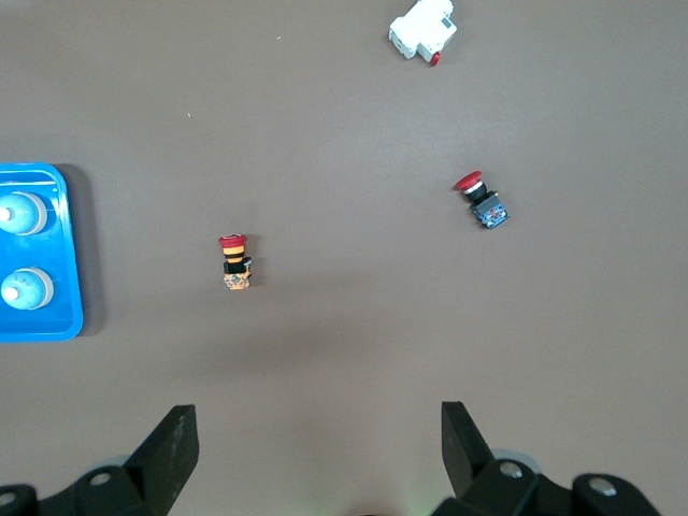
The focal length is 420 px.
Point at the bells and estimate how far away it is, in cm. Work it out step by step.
Location: (22, 213)
Opposite edges: (24, 191), (24, 234)
Apparent size = 234 - 191 = 43 px
Physical size ~ 6.2 cm
Depth = focal length * physical size / apparent size = 420 * 6.2 / 43 = 60.6 cm
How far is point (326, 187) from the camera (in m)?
0.601
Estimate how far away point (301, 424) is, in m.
0.656
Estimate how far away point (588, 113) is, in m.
0.570
